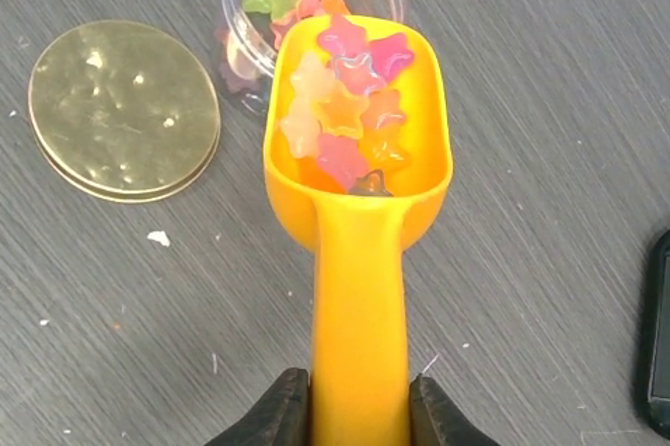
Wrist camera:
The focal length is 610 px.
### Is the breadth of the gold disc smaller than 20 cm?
yes

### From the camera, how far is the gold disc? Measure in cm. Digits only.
27.7

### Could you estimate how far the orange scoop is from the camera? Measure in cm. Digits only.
15.4

